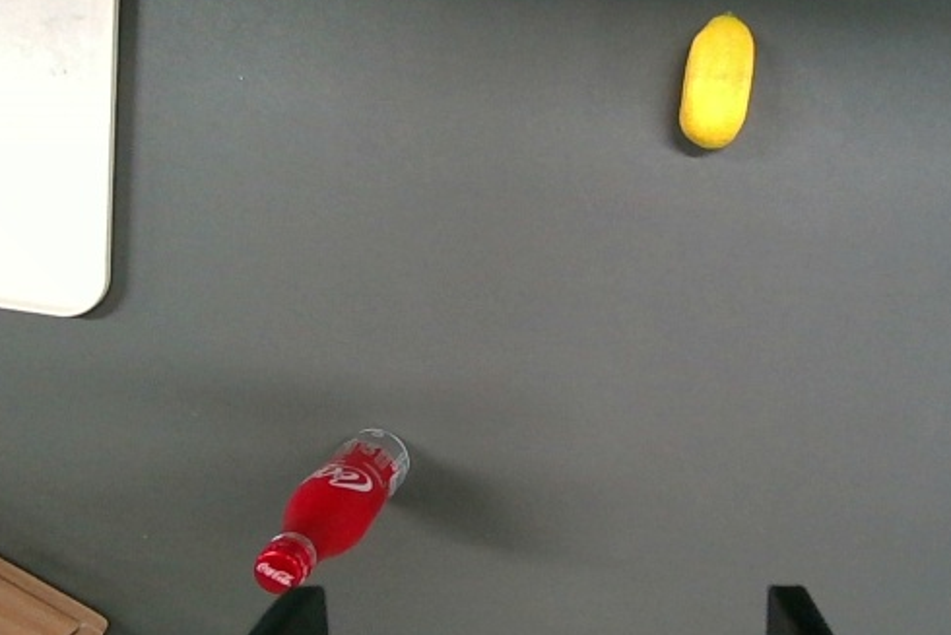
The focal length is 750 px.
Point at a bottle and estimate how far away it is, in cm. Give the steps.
Location: (336, 503)
Edges: (301, 484), (358, 540)
Apparent span = √((358 - 301)² + (540 - 484)²) = 80 px
Physical span ≈ 5.1 cm
Distance from the camera = focal length × physical span / apparent span = 750 × 5.1 / 80 = 47.8 cm
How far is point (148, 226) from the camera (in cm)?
55.9
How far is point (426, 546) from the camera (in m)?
0.605
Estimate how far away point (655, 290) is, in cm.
56.9
